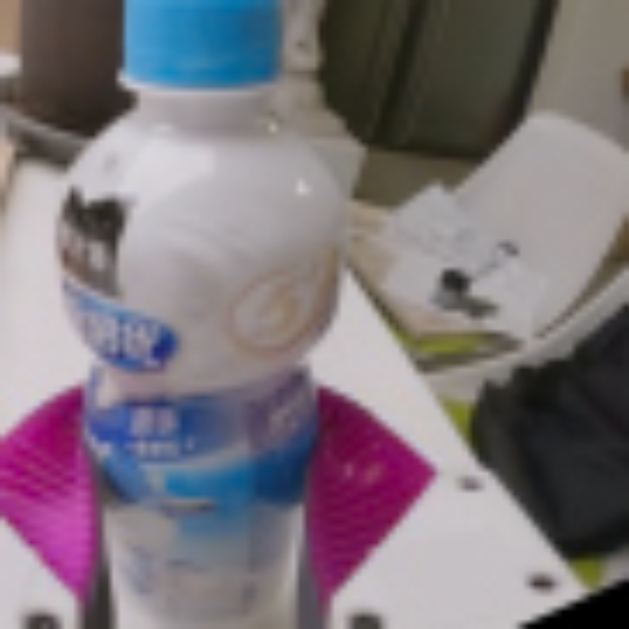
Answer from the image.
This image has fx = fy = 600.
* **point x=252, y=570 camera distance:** 146 mm
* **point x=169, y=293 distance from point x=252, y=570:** 90 mm
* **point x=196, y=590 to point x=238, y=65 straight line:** 127 mm
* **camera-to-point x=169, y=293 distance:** 90 mm
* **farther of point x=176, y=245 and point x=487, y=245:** point x=487, y=245
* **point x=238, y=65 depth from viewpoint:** 86 mm
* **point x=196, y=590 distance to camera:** 144 mm
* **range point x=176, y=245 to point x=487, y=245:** 1313 mm
